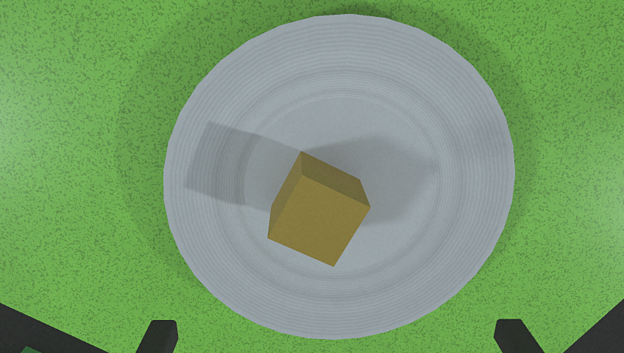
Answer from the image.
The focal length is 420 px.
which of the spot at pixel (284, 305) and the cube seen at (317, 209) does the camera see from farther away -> Looks like the spot at pixel (284, 305).
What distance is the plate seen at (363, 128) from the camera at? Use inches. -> It's roughly 8.7 in from the lens.
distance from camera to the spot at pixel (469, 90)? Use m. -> 0.206 m or so.
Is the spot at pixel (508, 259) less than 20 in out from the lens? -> yes
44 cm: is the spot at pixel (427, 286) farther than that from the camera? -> no
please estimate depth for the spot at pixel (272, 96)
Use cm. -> Its depth is about 20.9 cm.
